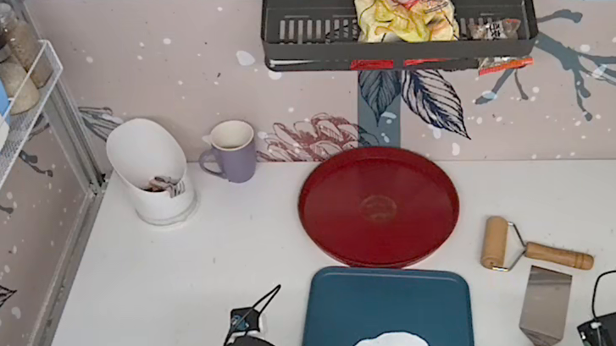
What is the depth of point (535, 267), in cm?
108.3
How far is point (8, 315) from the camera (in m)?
1.009
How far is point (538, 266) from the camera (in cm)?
108.4
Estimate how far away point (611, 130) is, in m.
1.237
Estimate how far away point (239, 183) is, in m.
1.211
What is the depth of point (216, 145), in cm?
115.8
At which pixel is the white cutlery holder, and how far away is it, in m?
(149, 155), 1.099 m
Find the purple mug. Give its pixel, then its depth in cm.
(231, 154), 116.4 cm
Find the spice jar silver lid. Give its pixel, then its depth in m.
(23, 45), 0.869 m
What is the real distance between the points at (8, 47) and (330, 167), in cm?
60.6
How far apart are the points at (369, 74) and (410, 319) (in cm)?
45.7
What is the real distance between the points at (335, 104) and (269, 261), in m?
0.329
